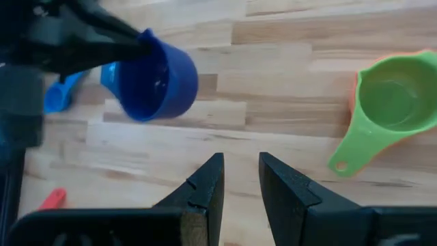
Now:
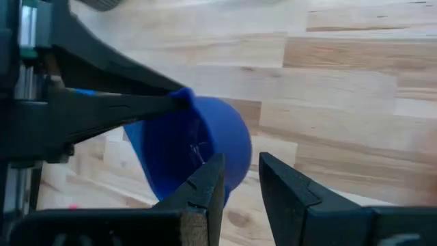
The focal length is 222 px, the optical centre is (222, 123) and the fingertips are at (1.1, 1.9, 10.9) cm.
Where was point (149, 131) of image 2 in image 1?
[124, 74]
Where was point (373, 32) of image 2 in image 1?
[292, 13]
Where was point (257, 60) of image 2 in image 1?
[211, 41]
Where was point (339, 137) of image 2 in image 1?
[275, 93]
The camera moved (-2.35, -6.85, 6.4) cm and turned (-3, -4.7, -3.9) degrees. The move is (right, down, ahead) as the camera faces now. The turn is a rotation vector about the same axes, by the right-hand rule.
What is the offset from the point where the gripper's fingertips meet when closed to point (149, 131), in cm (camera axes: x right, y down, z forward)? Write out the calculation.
Same point in image 1: (124, 74)
Lens distortion: small
Without the rotation = (124, 74) rotated by (3, 4.7, 3.9) degrees = (148, 58)
Disparity in y = 58 - 131 = -73 px
Pixels from centre = 58 - 123 = -65 px
Depth = (focal length · move down - pixels from centre · move ahead) / disparity = (222 · (-6.85) - (-65) · 6.4) / (-73) = (-1520.7 - (-416)) / (-73) = -1104.7 / (-73) = 15.1 cm
Right of the camera = (x - centre x) · depth / focal length = (149 - 222) · 15.1 / 222 = -5.0 cm
Down from the camera = (y - centre y) · depth / focal length = (131 - 123) · 15.1 / 222 = 0.5 cm
Offset = (right, down, depth) - fingertips = (-5.0, 0.5, 15.1) - (1.1, 1.9, 10.9) = (-6.1, -1.4, 4.2) cm
Between the fingers? no
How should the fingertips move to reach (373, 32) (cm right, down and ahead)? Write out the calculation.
Same point in image 1: (292, 13)
Lens distortion: small
Without the rotation = (292, 13) rotated by (3, 4.7, 3.9) degrees = (323, 0)
Disparity in x = 323 - 373 = -50 px
Pixels from centre = 323 - 222 = 101 px
Depth = (focal length · move right - pixels from centre · move ahead) / disparity = (222 · (-2.35) - 101 · 6.4) / (-50) = (-521.7 - 646.4) / (-50) = -1168.1 / (-50) = 23.4 cm
Right of the camera ≈ 16.2 cm
Down from the camera ≈ -9.8 cm
Offset = (right, down, depth) - fingertips = (16.2, -9.8, 23.4) - (1.1, 1.9, 10.9) = (15.1, -11.7, 12.5) cm
Between the fingers? no
